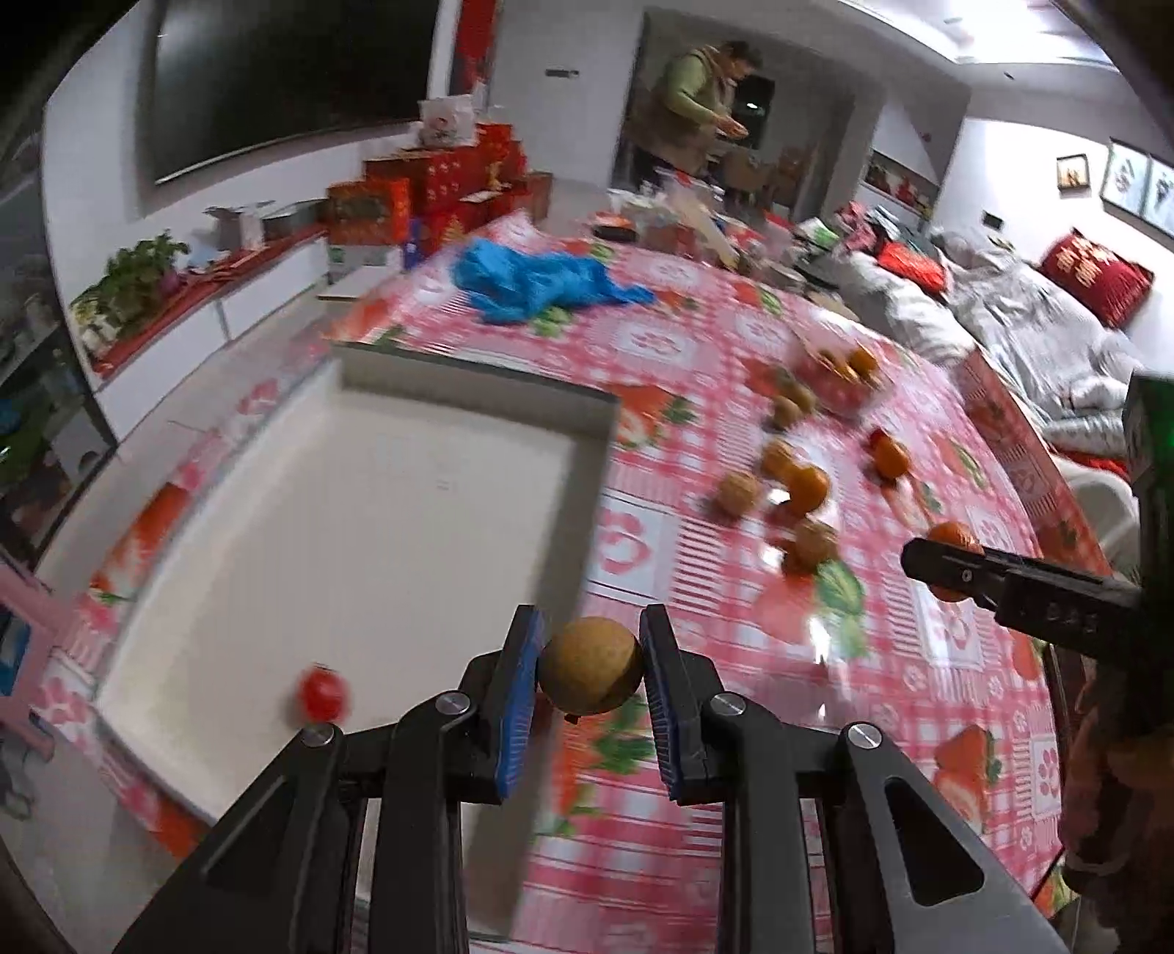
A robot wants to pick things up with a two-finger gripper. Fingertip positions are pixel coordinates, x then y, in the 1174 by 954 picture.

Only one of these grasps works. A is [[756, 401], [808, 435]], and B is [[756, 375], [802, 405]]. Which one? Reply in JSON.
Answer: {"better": "A", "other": "misses"}

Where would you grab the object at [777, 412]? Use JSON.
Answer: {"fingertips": [[758, 414], [804, 426]]}

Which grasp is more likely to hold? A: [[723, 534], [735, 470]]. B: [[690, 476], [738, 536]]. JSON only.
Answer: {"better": "A", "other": "slips"}

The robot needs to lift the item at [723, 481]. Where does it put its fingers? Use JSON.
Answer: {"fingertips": [[700, 483], [768, 509]]}

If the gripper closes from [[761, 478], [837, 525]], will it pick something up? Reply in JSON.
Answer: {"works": true}

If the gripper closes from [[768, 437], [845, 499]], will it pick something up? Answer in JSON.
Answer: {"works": false, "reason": "misses"}

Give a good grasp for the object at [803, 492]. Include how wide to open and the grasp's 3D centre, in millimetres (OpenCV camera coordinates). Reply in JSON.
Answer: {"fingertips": [[759, 465], [842, 534]], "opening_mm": 77, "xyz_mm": [146, -2, 290]}

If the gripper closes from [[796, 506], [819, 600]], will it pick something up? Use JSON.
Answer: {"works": false, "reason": "blocked"}

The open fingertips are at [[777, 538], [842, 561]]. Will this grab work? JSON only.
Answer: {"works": true}

